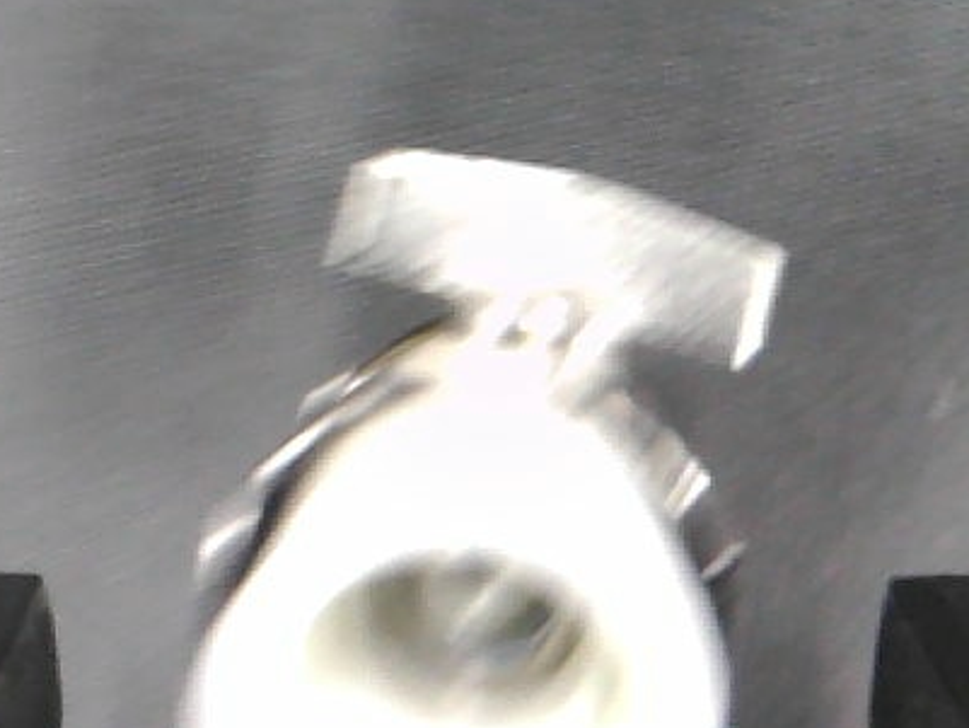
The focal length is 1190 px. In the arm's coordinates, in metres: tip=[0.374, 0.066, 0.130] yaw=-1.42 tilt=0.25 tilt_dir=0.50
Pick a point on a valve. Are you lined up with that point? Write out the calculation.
Valve: at (470, 642)
Spot straight below the gripper: (476, 585)
Offset right in the picture ≈ -0.003 m
Offset up in the picture ≈ -0.026 m
Picture right, in the arm's axes = (cos(yaw), sin(yaw)) = (cos(-1.42), sin(-1.42)) = (0.150, -0.989)
Picture up, in the arm's axes = (-sin(yaw), cos(yaw)) = (0.989, 0.150)
Move = offset right × picture right + offset up × picture up = -0.003 × (0.150, -0.989) + (-0.026) × (0.989, 0.150) = (-0.026, -0.001) m
Target = tip + move = (0.374, 0.066) + (-0.026, -0.001) = (0.348, 0.065) m
Distance to move = √((-0.026)² + (-0.001)²) = 0.026 m
Lined up (within 0.02 m)? 0.026 ≥ 0.02, so no
